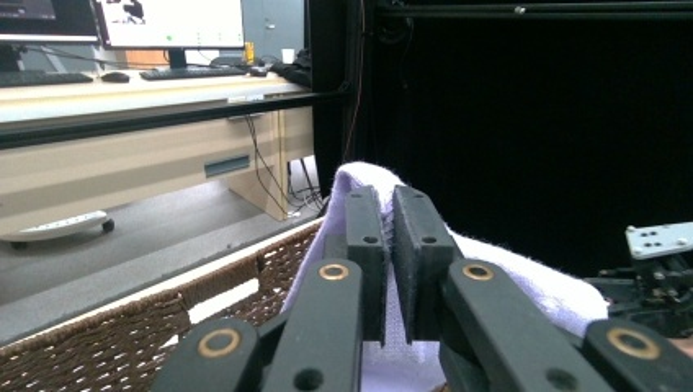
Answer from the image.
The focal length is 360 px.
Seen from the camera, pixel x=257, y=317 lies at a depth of 0.40 m.
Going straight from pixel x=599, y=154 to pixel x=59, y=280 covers 2.02 m.
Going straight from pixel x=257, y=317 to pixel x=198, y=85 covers 1.28 m.
